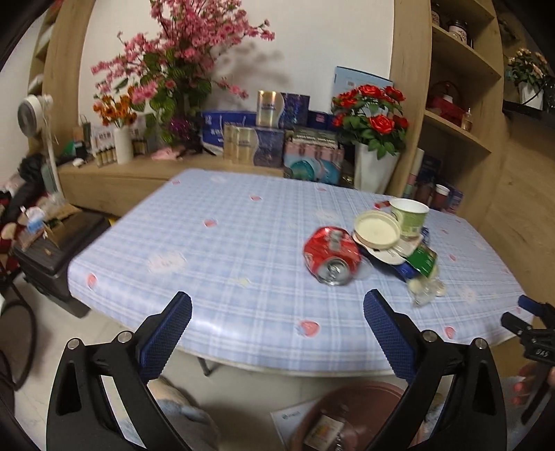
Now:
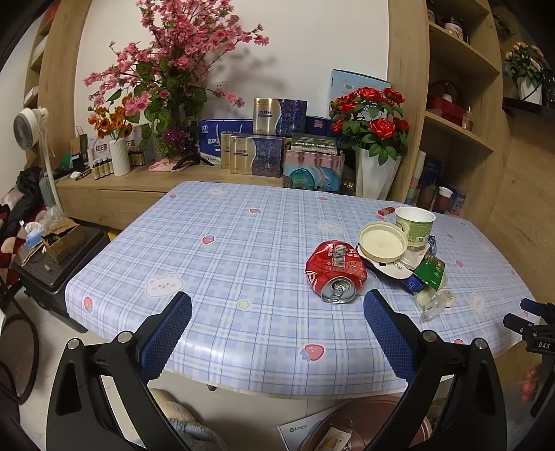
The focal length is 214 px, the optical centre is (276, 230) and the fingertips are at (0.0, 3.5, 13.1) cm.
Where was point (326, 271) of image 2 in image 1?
[323, 254]
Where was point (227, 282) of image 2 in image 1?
[228, 262]
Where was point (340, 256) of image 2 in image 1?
[336, 241]
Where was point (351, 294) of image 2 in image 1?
[346, 276]
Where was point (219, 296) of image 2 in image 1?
[220, 274]
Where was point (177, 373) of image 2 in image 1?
[177, 348]
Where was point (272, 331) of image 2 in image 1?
[269, 307]
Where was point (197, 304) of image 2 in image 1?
[199, 281]
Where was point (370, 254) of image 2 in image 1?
[365, 240]
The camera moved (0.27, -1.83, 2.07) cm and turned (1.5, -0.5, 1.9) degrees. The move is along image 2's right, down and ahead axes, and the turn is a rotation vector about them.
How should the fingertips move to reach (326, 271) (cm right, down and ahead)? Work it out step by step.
In image 1: (323, 254)
Lens distortion: too large to triangulate
Depth ≈ 31.6 cm
Right of the camera ≈ 7.8 cm
Down from the camera ≈ 6.3 cm
Offset = (right, down, depth) - fingertips = (7.8, 6.3, 31.6) - (0.0, 3.5, 13.1) = (7.8, 2.8, 18.5) cm
Is that point where the fingertips would close? no
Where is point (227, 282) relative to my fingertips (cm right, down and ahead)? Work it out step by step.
In image 1: (228, 262)
Lens distortion: too large to triangulate
Depth ≈ 32.8 cm
Right of the camera ≈ -7.8 cm
Down from the camera ≈ 8.3 cm
Offset = (right, down, depth) - fingertips = (-7.8, 8.3, 32.8) - (0.0, 3.5, 13.1) = (-7.8, 4.8, 19.7) cm
Is that point where the fingertips would close? no
